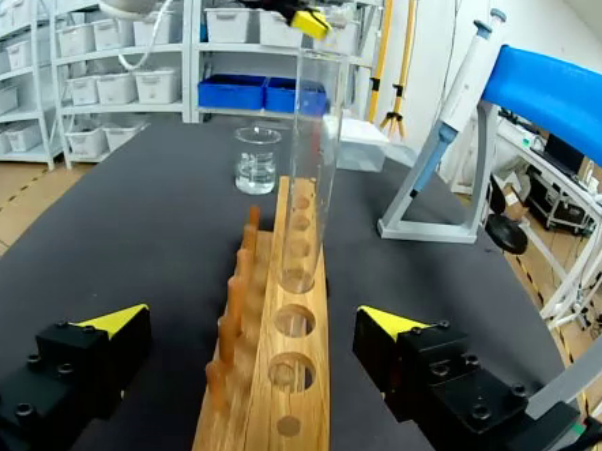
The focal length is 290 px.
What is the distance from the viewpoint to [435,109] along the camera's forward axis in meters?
2.24

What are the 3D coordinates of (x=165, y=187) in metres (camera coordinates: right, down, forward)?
(-0.201, -0.056, 0.393)

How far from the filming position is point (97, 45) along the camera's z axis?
4.430ft

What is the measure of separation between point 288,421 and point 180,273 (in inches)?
8.04

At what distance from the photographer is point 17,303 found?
0.569 ft

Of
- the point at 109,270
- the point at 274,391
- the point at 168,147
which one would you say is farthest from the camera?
the point at 168,147

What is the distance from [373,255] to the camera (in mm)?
334

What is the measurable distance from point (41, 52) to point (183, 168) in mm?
2488

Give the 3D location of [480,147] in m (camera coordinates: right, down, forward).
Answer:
(0.240, -0.095, 0.315)

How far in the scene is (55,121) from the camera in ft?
5.76

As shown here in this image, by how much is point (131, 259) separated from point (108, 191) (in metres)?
0.17

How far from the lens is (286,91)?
1601 millimetres

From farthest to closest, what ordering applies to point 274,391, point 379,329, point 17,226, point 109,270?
point 17,226
point 109,270
point 274,391
point 379,329

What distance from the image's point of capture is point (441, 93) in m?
2.13

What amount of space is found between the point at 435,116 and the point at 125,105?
2.53 metres

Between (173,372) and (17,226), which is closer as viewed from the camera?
(173,372)

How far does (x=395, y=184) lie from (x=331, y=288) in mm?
295

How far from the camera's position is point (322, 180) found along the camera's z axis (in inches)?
4.89

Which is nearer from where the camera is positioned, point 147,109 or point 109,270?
point 109,270

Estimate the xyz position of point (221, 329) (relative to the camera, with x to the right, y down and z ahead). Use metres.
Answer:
(-0.059, 0.080, 0.205)

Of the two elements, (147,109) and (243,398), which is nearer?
(243,398)

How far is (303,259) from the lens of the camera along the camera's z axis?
14.7 cm

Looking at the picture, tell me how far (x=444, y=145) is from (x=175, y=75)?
1872 millimetres
